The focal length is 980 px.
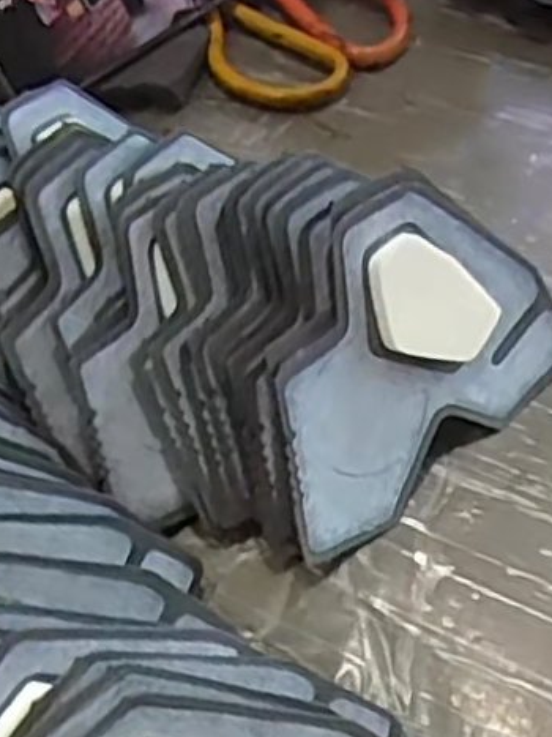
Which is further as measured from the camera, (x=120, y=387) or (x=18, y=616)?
(x=120, y=387)

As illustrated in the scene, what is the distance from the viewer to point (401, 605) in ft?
1.060

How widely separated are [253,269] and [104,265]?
54 millimetres

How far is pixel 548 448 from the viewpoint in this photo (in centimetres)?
35.1

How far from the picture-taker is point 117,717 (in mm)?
245

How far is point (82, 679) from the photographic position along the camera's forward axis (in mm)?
252

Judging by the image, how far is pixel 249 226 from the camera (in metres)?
0.330

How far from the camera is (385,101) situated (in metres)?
0.472

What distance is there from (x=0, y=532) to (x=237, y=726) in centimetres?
8.8

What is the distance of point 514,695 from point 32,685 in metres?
0.147

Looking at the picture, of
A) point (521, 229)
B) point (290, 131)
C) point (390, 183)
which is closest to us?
point (390, 183)

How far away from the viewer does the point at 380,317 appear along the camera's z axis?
319mm

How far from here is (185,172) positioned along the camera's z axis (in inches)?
13.94

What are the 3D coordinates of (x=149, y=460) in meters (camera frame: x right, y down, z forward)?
(-0.044, 0.032, 0.341)

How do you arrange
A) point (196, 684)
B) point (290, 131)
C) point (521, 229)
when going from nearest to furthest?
point (196, 684)
point (521, 229)
point (290, 131)

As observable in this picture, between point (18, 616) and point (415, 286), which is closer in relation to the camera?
point (18, 616)

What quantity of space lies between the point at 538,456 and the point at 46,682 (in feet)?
0.618

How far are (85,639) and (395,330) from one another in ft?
0.451

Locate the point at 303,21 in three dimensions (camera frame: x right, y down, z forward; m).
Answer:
(0.014, -0.174, 0.502)

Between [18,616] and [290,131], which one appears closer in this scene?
[18,616]

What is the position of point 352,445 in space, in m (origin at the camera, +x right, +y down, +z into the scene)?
(0.026, 0.026, 0.325)

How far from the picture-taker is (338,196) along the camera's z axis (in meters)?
0.325

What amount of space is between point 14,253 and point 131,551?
0.115 metres
